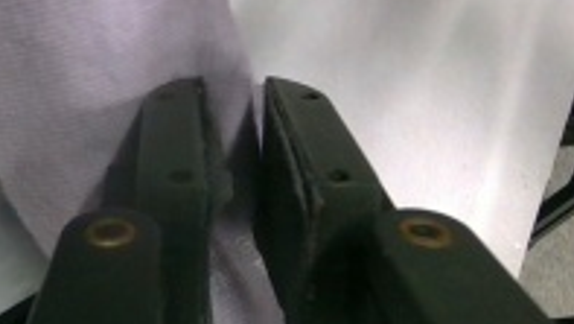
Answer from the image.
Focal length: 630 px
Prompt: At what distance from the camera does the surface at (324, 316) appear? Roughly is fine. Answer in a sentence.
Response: It's about 77 millimetres away.

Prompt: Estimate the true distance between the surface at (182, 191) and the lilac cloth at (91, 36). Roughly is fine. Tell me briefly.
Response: About 28 millimetres apart.

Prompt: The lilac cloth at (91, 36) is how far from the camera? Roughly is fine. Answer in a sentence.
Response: The depth is 82 millimetres.

